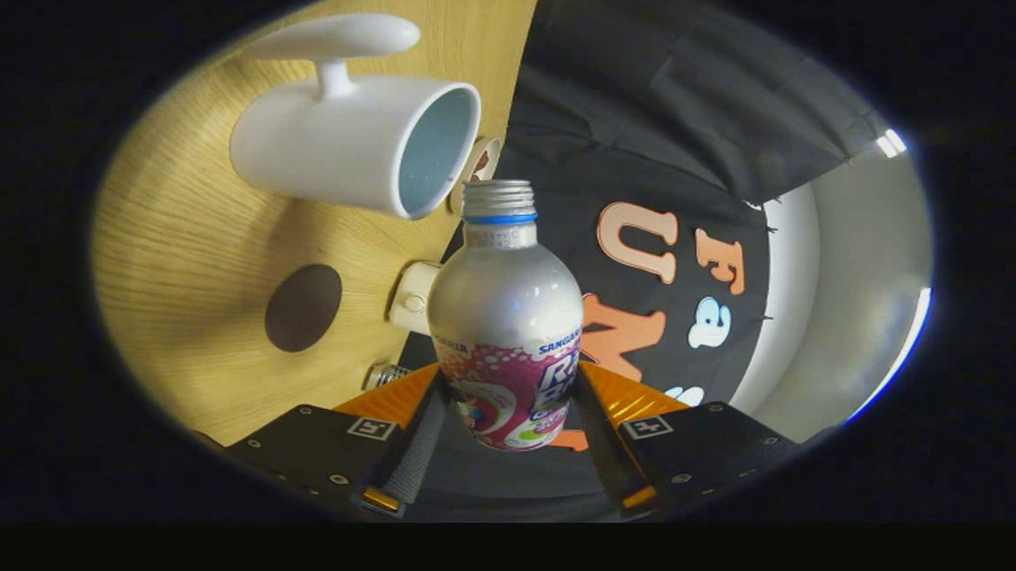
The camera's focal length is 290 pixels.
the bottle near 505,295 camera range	9.7 cm
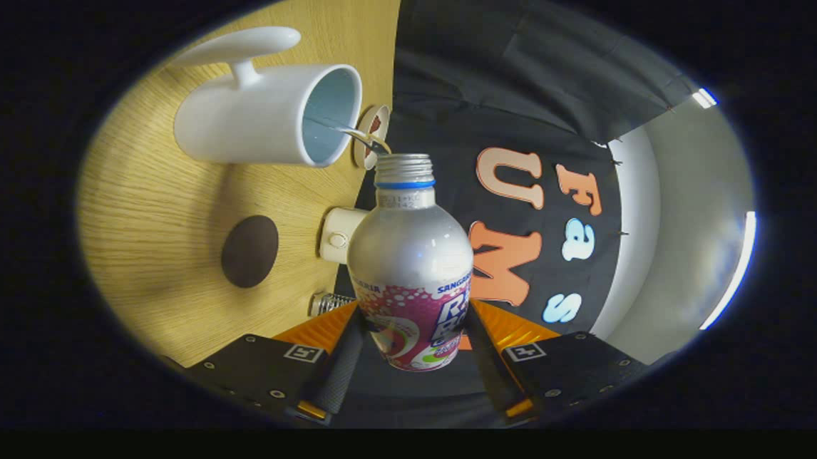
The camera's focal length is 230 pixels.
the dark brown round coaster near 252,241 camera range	22.0 cm
